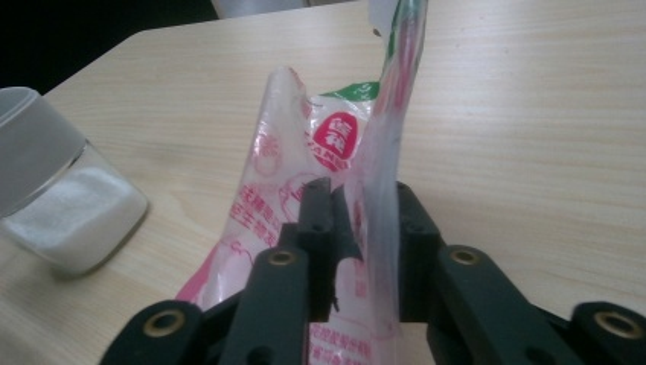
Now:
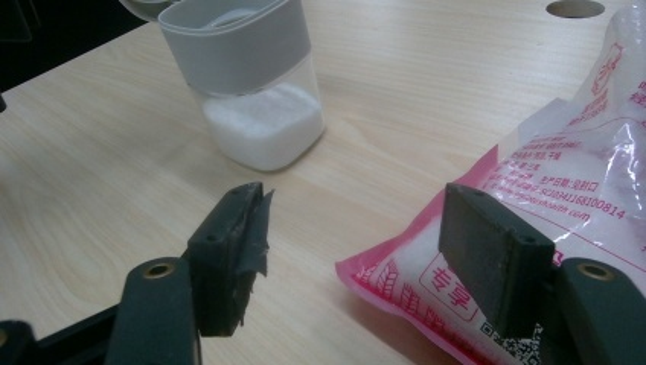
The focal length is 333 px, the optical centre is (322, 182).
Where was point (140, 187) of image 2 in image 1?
out of view
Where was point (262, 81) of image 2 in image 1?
[15, 198]
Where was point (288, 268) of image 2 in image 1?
out of view
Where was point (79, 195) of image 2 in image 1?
out of view
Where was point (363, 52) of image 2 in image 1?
[204, 111]
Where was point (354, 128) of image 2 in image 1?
[176, 201]
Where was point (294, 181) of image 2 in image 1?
[108, 277]
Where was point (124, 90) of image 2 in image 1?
out of view
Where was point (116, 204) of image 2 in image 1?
out of view
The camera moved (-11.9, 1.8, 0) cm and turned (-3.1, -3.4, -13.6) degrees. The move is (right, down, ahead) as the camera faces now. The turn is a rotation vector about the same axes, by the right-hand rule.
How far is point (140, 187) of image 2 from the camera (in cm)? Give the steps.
Match in image 1: out of view, so can't triangulate
Depth by eye ~ 25.3 cm
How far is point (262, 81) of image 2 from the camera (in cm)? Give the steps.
Match in image 1: (15, 198)
Lens distortion: small
Without the rotation = (15, 198) rotated by (3.1, 3.4, 13.6) degrees = (55, 113)
Parallax in x = 55 - 262 = -207 px
Pixels from centre = 55 - 322 = -267 px
Depth = (focal length * move right - pixels from centre * move ahead) / parallax = (333 * (-11.9) - (-267) * 0) / (-207) = (-3962.7 - 0) / (-207) = -3962.7 / (-207) = 19.1 cm
